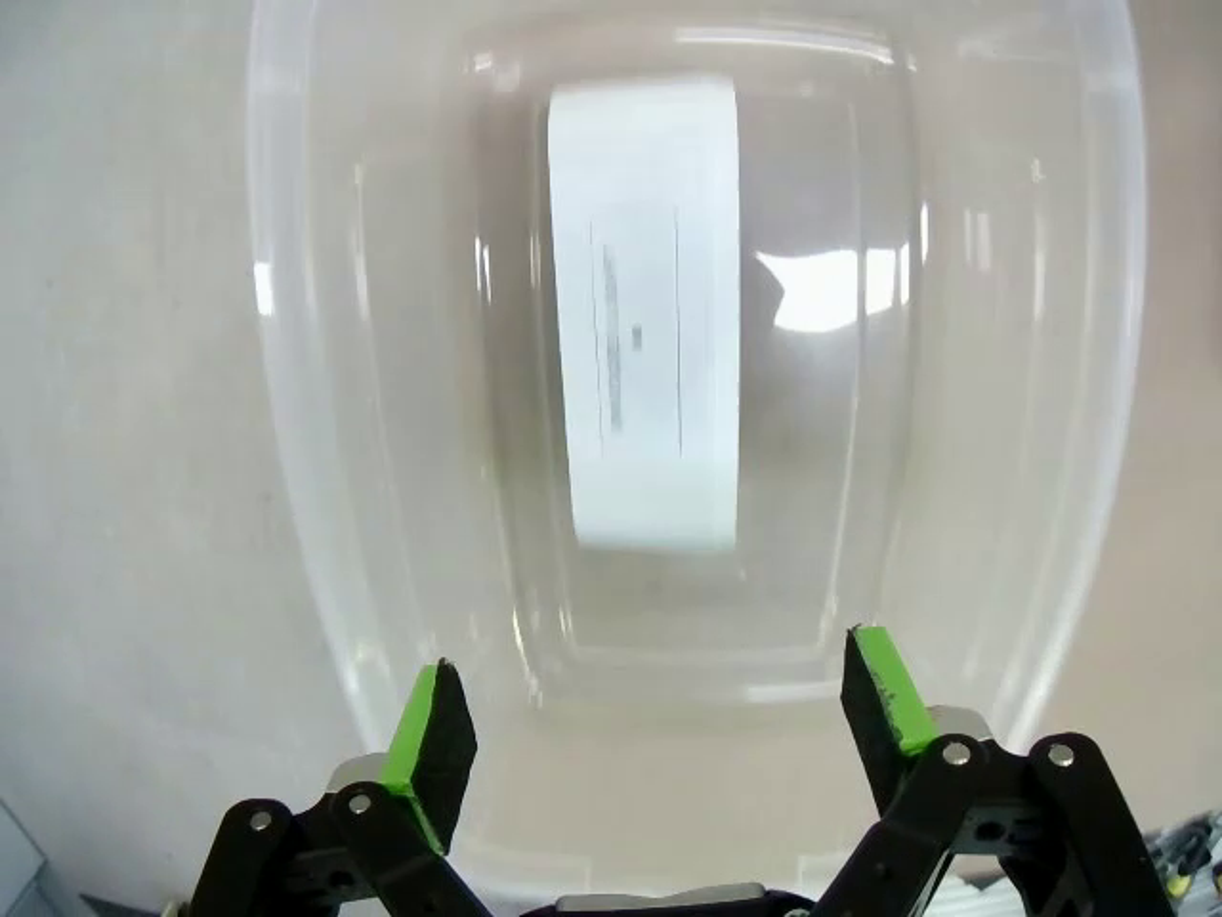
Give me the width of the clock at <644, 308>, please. 4.7 cm
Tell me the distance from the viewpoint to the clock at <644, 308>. 17.5 cm
